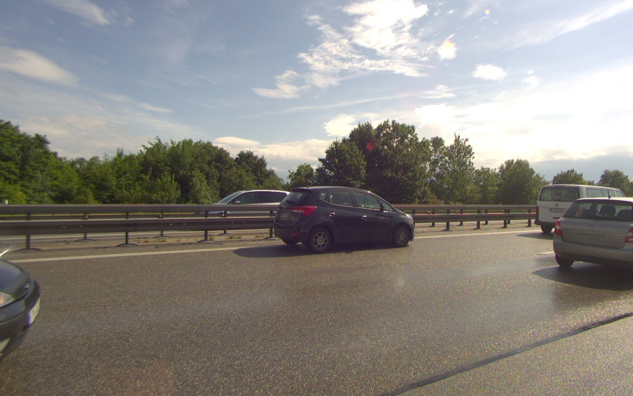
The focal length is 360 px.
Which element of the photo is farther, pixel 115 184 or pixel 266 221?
pixel 115 184

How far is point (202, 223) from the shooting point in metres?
10.2

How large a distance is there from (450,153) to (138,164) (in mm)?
49020

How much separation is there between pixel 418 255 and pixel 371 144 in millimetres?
42813

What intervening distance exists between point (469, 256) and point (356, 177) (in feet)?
125

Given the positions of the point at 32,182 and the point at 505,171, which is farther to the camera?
the point at 505,171

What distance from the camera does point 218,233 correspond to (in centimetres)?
1213

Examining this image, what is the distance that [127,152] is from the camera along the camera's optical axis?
220ft

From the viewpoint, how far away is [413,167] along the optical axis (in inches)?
1816

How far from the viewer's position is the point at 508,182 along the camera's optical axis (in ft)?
197

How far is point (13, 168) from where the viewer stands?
45.8m

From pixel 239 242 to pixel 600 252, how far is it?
26.4 feet

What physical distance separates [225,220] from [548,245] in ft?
26.4

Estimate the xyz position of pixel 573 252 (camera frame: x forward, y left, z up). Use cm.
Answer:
(672, -486, -99)

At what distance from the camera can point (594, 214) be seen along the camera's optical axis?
6595 mm

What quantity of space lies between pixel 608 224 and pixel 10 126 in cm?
6244

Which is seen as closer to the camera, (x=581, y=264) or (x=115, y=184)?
(x=581, y=264)

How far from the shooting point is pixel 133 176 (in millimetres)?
51565

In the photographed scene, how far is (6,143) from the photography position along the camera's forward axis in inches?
1810

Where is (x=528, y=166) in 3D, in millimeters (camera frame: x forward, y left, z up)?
(59901, -35826, 5157)

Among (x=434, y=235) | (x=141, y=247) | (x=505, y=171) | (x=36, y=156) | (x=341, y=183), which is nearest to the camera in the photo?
(x=141, y=247)

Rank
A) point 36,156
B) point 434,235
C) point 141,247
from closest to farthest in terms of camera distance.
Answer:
1. point 141,247
2. point 434,235
3. point 36,156

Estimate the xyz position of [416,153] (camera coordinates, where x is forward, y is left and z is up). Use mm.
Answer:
(45968, -12903, 5426)
